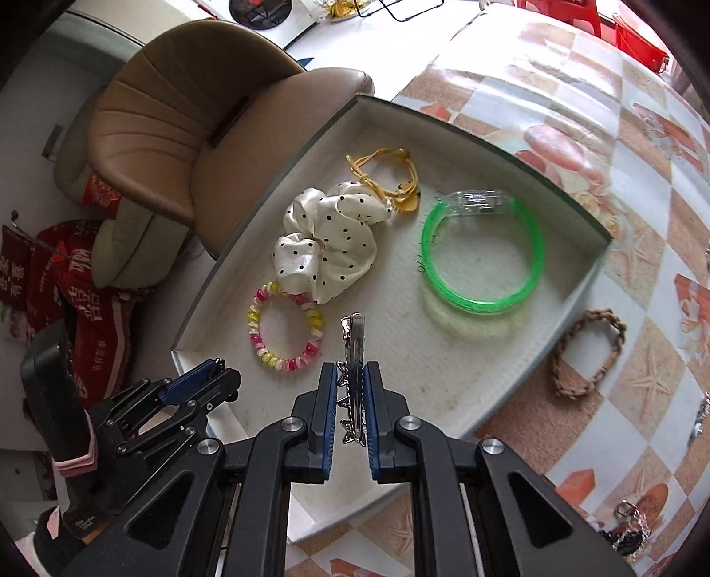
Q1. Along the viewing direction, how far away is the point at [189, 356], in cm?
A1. 23.8 cm

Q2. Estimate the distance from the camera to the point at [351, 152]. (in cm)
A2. 20.2 cm

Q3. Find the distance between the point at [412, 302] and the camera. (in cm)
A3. 16.6 cm

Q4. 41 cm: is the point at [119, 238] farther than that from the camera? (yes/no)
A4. yes

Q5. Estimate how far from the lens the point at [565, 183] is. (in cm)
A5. 13.1 cm

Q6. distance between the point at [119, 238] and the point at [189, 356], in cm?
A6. 108.1 cm

